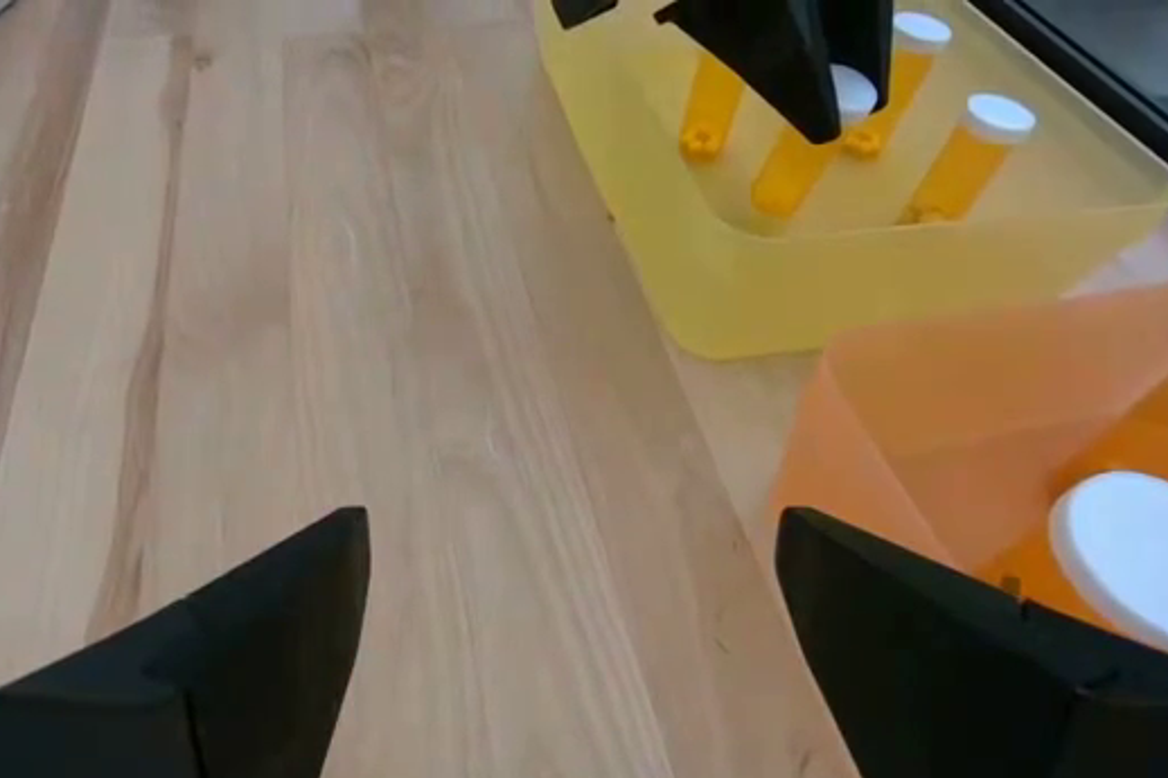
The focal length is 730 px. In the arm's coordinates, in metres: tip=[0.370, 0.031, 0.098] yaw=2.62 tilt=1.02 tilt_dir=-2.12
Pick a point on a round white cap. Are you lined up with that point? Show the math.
Round white cap: at (1133, 526)
Going straight down, the gripper lands at: (522, 731)
Offset right in the picture ≈ 0.140 m
Offset up in the picture ≈ 0.031 m
Picture right, in the arm's axes = (cos(yaw), sin(yaw)) = (cos(2.62), sin(2.62)) = (-0.867, 0.498)
Picture up, in the arm's axes = (-sin(yaw), cos(yaw)) = (-0.498, -0.867)
Move = offset right * picture right + offset up * picture up = 0.140 * (-0.867, 0.498) + 0.031 * (-0.498, -0.867) = (-0.137, 0.043) m
Target = tip + move = (0.370, 0.031) + (-0.137, 0.043) = (0.233, 0.074) m
Distance to move = sqrt((-0.137)^2 + 0.043^2) = 0.144 m
Lined up (within 0.02 m)? 0.144 >= 0.02, so no
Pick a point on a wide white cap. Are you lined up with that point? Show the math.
Wide white cap: at (997, 116)
Going straight down, the gripper lands at: (522, 731)
Offset right in the picture ≈ 0.186 m
Offset up in the picture ≈ 0.214 m
Picture right, in the arm's axes = (cos(yaw), sin(yaw)) = (cos(2.62), sin(2.62)) = (-0.867, 0.498)
Picture up, in the arm's axes = (-sin(yaw), cos(yaw)) = (-0.498, -0.867)
Move = offset right * picture right + offset up * picture up = 0.186 * (-0.867, 0.498) + 0.214 * (-0.498, -0.867) = (-0.268, -0.093) m
Target = tip + move = (0.370, 0.031) + (-0.268, -0.093) = (0.102, -0.062) m
Distance to move = sqrt((-0.268)^2 + (-0.093)^2) = 0.284 m
Lined up (within 0.02 m)? 0.284 >= 0.02, so no
